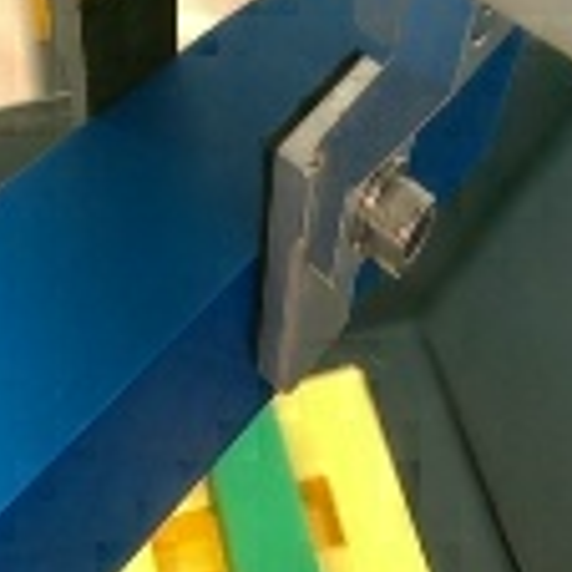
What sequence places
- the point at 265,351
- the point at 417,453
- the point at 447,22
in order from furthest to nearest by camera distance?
the point at 417,453
the point at 265,351
the point at 447,22

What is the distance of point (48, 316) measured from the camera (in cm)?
12.4

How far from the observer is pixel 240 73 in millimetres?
169

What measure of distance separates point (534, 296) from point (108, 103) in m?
0.39

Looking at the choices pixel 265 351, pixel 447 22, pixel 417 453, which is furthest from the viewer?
pixel 417 453

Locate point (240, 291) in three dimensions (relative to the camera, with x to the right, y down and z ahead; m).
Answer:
(-0.008, 0.001, 0.138)

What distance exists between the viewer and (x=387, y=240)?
0.13 metres

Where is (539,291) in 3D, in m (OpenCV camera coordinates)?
(0.146, 0.004, 0.494)

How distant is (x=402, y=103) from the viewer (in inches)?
5.27

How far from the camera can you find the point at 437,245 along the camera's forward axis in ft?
1.74

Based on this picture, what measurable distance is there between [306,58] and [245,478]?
23.5 centimetres

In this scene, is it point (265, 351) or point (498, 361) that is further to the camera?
point (498, 361)

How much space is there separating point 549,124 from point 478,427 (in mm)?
141

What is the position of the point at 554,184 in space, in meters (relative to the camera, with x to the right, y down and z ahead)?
(0.156, -0.043, 0.503)

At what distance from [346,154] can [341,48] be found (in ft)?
0.17

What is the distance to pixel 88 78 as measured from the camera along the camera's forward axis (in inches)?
5.86

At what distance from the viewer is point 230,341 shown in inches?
5.56

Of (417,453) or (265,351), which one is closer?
(265,351)

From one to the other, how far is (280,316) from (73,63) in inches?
2.12

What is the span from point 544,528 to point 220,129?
35.5cm

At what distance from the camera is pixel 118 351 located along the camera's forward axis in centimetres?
12.2

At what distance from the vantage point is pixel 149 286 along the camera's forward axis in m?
0.13

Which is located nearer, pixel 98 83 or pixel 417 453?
pixel 98 83
